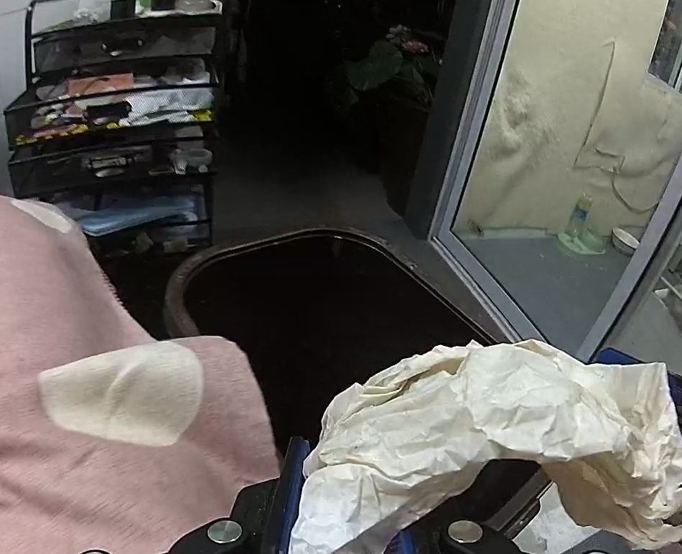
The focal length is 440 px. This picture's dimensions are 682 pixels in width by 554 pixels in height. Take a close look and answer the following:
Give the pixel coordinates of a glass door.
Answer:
[596, 143]

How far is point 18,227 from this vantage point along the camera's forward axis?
0.264m

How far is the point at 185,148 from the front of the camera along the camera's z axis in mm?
627

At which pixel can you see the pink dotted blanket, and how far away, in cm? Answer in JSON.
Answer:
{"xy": [8, 430], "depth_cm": 11.6}

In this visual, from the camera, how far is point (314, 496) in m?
0.082

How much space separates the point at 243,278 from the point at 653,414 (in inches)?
13.40

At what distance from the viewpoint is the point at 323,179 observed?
2177mm

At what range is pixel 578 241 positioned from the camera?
1.912 metres

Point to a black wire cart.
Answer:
(115, 128)

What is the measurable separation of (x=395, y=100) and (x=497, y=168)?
2.044 feet

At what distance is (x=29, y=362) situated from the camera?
16.2 centimetres

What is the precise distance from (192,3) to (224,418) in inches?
28.56

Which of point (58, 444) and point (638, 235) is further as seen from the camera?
point (638, 235)

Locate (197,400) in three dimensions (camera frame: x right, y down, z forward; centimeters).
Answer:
(-5.9, 4.9, 17.0)

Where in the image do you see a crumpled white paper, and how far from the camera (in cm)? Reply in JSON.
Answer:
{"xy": [496, 430], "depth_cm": 8.4}

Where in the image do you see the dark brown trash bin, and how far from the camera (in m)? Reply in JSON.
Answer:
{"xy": [187, 286], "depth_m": 0.322}

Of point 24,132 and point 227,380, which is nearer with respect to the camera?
point 227,380

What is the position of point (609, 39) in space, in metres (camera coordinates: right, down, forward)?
(1.062, -1.010, 1.352)

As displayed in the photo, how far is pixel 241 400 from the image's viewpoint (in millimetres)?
177

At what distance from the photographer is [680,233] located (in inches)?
30.68

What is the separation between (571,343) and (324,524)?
1.425 metres
